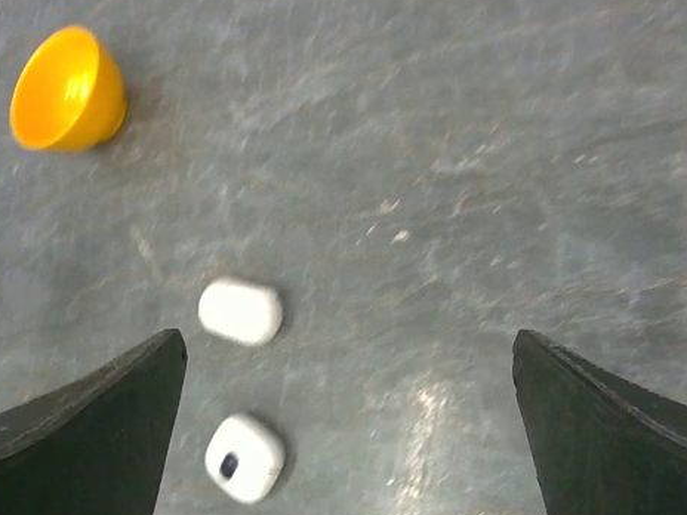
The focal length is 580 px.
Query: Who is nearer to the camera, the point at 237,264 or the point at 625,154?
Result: the point at 625,154
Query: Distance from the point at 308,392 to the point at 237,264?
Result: 11.6 cm
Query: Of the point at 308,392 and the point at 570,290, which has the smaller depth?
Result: the point at 570,290
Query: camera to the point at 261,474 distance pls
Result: 36.2 cm
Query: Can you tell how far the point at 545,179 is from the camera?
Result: 34.4 cm
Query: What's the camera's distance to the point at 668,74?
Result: 32.5 cm
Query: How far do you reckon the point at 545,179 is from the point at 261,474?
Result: 25.2 cm
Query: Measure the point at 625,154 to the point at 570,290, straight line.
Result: 8.4 cm
